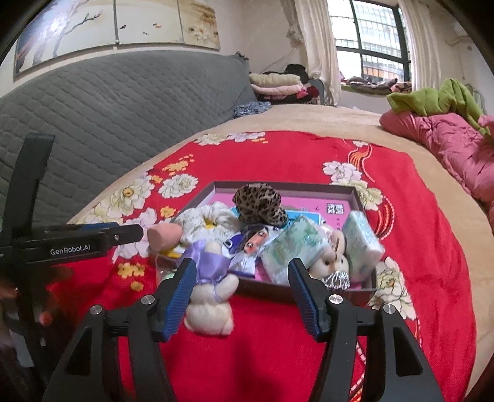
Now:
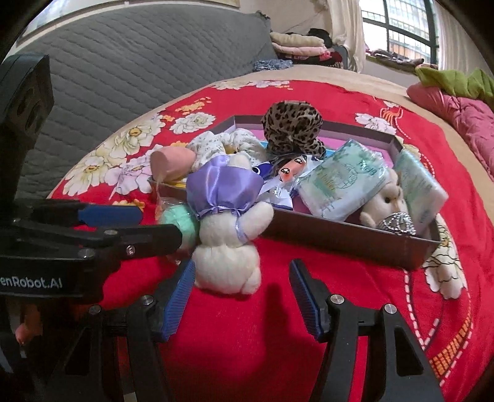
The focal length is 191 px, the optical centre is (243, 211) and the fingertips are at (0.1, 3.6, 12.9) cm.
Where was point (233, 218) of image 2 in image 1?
[211, 287]
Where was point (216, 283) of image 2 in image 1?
[203, 328]
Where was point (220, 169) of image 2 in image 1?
[200, 253]
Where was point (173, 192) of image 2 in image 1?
[167, 262]
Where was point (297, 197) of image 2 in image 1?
[260, 263]
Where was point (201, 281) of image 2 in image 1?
[192, 325]
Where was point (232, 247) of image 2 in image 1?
[212, 305]
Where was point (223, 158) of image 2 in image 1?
[202, 242]
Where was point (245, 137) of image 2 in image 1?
[221, 210]
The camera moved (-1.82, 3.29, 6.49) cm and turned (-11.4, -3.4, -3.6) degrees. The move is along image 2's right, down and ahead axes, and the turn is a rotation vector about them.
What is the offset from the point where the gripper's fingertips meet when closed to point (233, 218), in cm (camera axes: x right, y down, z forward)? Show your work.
Match in image 1: (211, 287)
Lens distortion: too large to triangulate
Estimated depth ≈ 12.8 cm
Right of the camera = (x − centre x) × depth / focal length = (233 − 243) × 12.8 / 191 = -0.7 cm
Down from the camera = (y − centre y) × depth / focal length = (218 − 211) × 12.8 / 191 = 0.5 cm
From the fingertips = (right, down, depth) − fingertips = (-0.7, 0.5, 12.8) − (0.1, 3.6, 12.9) = (-0.8, -3.1, -0.1) cm
Between the fingers? no
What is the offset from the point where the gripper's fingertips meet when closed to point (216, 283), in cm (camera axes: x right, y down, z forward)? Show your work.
Match in image 1: (203, 328)
Lens distortion: too large to triangulate
Estimated depth ≈ 12.8 cm
Right of the camera ≈ -1.9 cm
Down from the camera ≈ 5.1 cm
From the fingertips = (right, down, depth) − fingertips = (-1.9, 5.1, 12.8) − (0.1, 3.6, 12.9) = (-2.0, 1.5, -0.1) cm
Between the fingers? maybe
